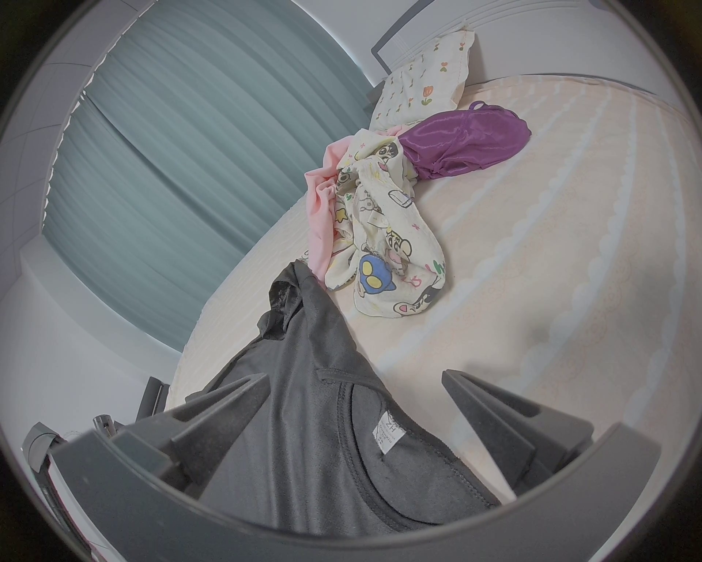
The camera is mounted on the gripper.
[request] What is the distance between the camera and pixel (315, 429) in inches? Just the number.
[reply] 5.5
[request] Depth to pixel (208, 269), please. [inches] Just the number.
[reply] 57.1
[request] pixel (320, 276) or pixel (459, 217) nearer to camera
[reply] pixel (459, 217)
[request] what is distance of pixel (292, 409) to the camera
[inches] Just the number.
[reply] 6.7
